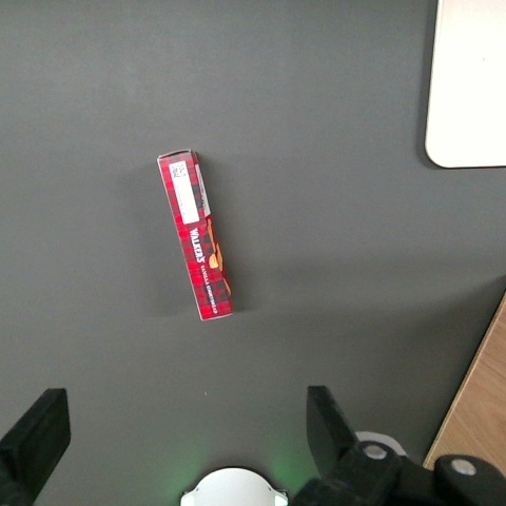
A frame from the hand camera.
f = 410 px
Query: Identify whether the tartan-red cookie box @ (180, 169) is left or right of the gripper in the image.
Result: The tartan-red cookie box @ (180, 169)? left.
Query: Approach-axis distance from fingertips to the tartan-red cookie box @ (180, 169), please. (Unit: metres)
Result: Estimated 0.346 m.
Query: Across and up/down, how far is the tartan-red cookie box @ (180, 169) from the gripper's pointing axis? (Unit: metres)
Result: The gripper should go 0.026 m left and 0.103 m up.
